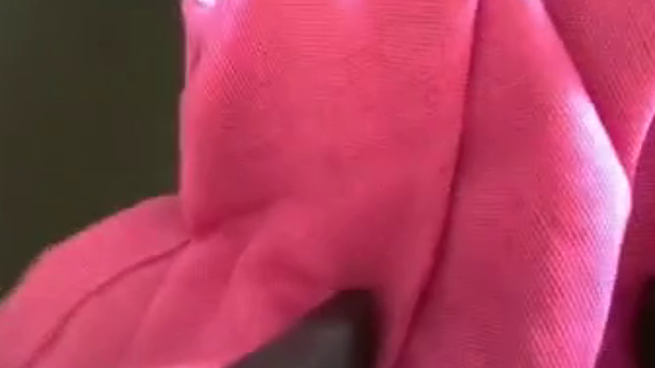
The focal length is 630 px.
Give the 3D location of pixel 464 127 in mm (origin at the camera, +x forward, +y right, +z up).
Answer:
(92, 20, 8)

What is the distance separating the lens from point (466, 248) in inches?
3.55

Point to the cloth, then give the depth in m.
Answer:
(496,147), 0.089 m

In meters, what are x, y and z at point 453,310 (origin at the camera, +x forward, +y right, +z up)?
(0.091, 0.018, -0.019)

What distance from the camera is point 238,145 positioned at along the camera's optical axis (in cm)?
11.0

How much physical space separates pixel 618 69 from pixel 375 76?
37 millimetres

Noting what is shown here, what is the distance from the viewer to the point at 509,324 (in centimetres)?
8.5

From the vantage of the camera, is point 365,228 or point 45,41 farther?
point 45,41

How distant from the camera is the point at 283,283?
0.350 ft

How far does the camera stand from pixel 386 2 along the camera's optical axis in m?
0.099

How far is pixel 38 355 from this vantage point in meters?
0.122

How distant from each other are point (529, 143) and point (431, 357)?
1.36 inches

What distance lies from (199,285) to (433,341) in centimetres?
4.4

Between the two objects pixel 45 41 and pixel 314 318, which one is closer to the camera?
pixel 314 318

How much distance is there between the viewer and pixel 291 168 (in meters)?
0.108

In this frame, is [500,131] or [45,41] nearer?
[500,131]

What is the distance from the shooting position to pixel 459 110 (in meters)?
0.092
